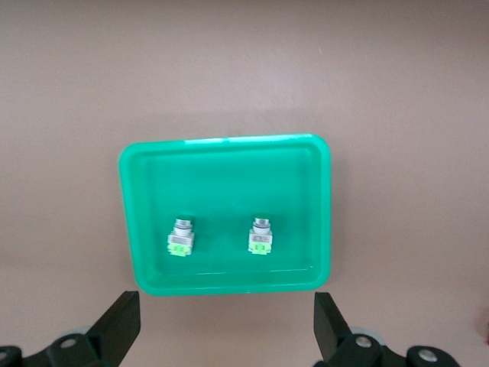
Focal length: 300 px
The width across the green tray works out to 33.2 cm.
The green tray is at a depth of 50.0 cm.
